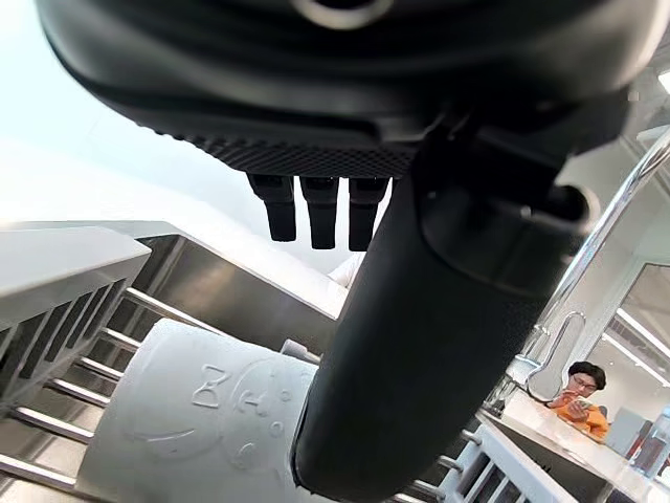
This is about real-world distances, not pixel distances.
### Checking: how far is pixel (278, 165) from pixel (612, 125)?
6.5 centimeters

### Which object, pixel (336, 26) or pixel (53, 238), has more distance to the camera?
pixel (53, 238)

### Which is farther from the spot the photo was taken from, pixel (278, 165) or pixel (191, 244)?
pixel (191, 244)

### What's the range from the camera to pixel (4, 287)?
8.5 centimeters

### Depth estimate for pixel (612, 125), please.
4.6 centimeters

